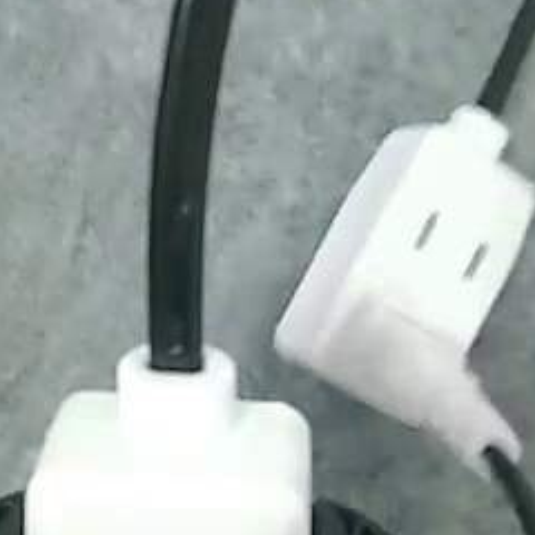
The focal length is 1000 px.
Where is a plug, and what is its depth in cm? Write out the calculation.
Position in the image: (395, 297)
Edges: (382, 410), (521, 176)
Span in pixels = sqrt((521 - 382)^2 + (410 - 176)^2) = 272 px
True span ≈ 5.2 cm
Distance = focal length * true span / span in pixels = 1000 * 5.2 / 272 = 19.1 cm
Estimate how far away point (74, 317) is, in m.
0.191
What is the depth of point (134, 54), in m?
0.193
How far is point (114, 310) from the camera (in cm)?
19.3
